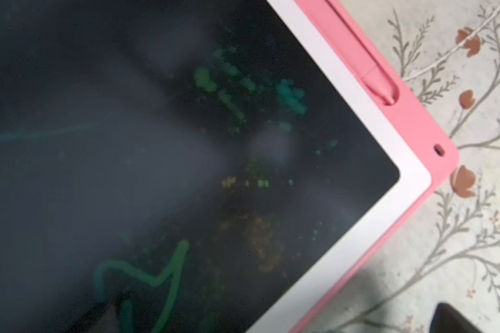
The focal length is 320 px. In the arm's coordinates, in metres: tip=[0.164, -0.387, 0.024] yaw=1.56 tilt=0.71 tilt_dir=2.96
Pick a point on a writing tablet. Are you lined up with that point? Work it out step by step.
Writing tablet: at (60, 98)
Going straight down, the gripper lands at: (268, 310)
Offset right in the image ≈ -0.070 m
Offset up in the image ≈ 0.063 m
Image right, in the arm's axes = (cos(yaw), sin(yaw)) = (cos(1.56), sin(1.56)) = (0.011, 1.000)
Image up, in the arm's axes = (-sin(yaw), cos(yaw)) = (-1.000, 0.011)
Move = offset right * image right + offset up * image up = -0.070 * (0.011, 1.000) + 0.063 * (-1.000, 0.011) = (-0.064, -0.069) m
Goal = tip + move = (0.164, -0.387) + (-0.064, -0.069) = (0.100, -0.456) m
Distance to move = sqrt((-0.064)^2 + (-0.069)^2) = 0.094 m
Lined up (within 0.02 m)? 0.094 >= 0.02, so no
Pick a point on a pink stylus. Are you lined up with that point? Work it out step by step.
Pink stylus: at (375, 80)
Going straight down, the gripper lands at: (268, 310)
Offset right in the image ≈ 0.042 m
Offset up in the image ≈ 0.075 m
Image right, in the arm's axes = (cos(yaw), sin(yaw)) = (cos(1.56), sin(1.56)) = (0.011, 1.000)
Image up, in the arm's axes = (-sin(yaw), cos(yaw)) = (-1.000, 0.011)
Move = offset right * image right + offset up * image up = 0.042 * (0.011, 1.000) + 0.075 * (-1.000, 0.011) = (-0.075, 0.043) m
Goal = tip + move = (0.164, -0.387) + (-0.075, 0.043) = (0.089, -0.344) m
Distance to move = sqrt((-0.075)^2 + 0.043^2) = 0.086 m
Lined up (within 0.02 m)? 0.086 >= 0.02, so no
